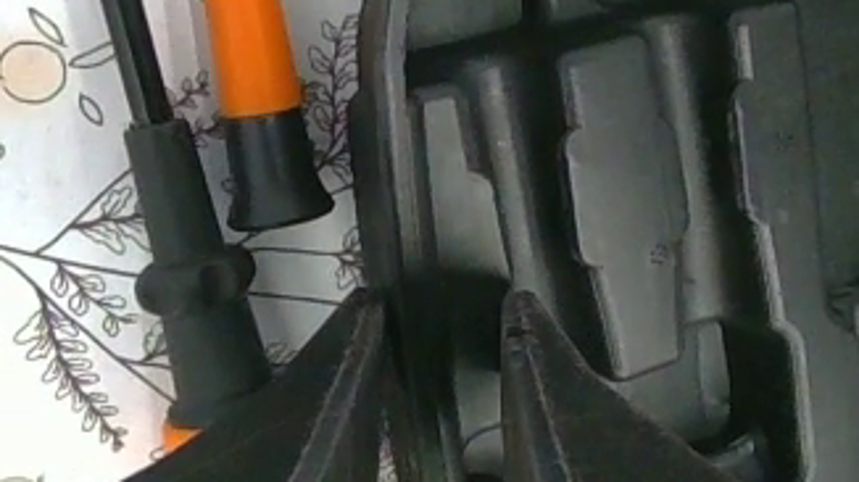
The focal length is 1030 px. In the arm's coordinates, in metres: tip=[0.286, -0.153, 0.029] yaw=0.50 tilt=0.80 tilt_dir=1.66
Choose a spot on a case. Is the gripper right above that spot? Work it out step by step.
Case: at (625, 119)
Spot straight below the gripper: (438, 312)
Error right in the picture ≈ 0.027 m
Error up in the picture ≈ 0.028 m
Picture right, in the arm's axes = (cos(yaw), sin(yaw)) = (cos(0.50), sin(0.50)) = (0.878, 0.479)
Picture up, in the arm's axes = (-sin(yaw), cos(yaw)) = (-0.479, 0.878)
Move = error right × picture right + error up × picture up = 0.027 × (0.878, 0.479) + 0.028 × (-0.479, 0.878) = (0.010, 0.038) m
New position = tip + move = (0.286, -0.153) + (0.010, 0.038) = (0.296, -0.115) m
Length of the move = √(0.010² + 0.038²) = 0.039 m
Lined up (within 0.02 m)? 0.039 ≥ 0.02, so no
